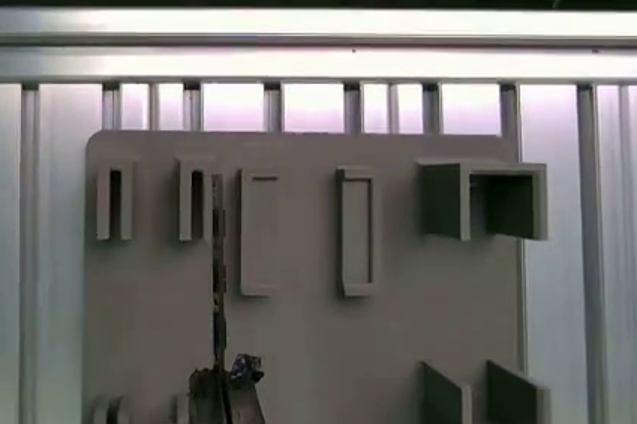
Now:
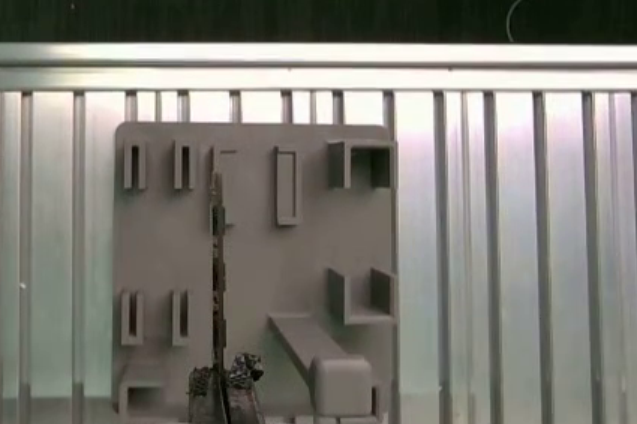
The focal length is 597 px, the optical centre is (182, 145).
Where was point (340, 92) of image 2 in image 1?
[435, 84]
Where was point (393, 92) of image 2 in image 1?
[515, 84]
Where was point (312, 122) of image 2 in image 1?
[392, 130]
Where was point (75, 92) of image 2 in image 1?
[24, 84]
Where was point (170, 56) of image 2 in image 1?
[172, 28]
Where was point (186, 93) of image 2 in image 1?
[197, 86]
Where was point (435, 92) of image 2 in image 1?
[580, 84]
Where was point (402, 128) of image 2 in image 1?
[530, 138]
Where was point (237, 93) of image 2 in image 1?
[276, 86]
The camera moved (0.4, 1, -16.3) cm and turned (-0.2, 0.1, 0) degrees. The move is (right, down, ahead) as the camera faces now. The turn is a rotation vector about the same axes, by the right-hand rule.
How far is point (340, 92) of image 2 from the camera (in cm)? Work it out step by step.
Match in image 1: (435, 84)
Lens distortion: small
Without the rotation = (435, 84) rotated by (0.2, -0.1, 0) degrees = (434, 82)
Disparity in x = 434 − 340 = 94 px
Pixels from centre = 434 − 182 = 252 px
Depth = (focal length × move right − pixels from centre × move ahead) / disparity = (597 × 0.4 − 252 × (-16.3)) / 94 = (238.8 − (-4107.6)) / 94 = 4346.4 / 94 = 46.2 cm
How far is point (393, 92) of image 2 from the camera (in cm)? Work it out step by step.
Match in image 1: (515, 84)
Lens distortion: small
Without the rotation = (515, 84) rotated by (0.2, -0.1, 0) degrees = (514, 82)
Disparity in x = 514 − 393 = 121 px
Pixels from centre = 514 − 182 = 332 px
Depth = (focal length × move right − pixels from centre × move ahead) / disparity = (597 × 0.4 − 332 × (-16.3)) / 121 = (238.8 − (-5411.6)) / 121 = 5650.4 / 121 = 46.7 cm
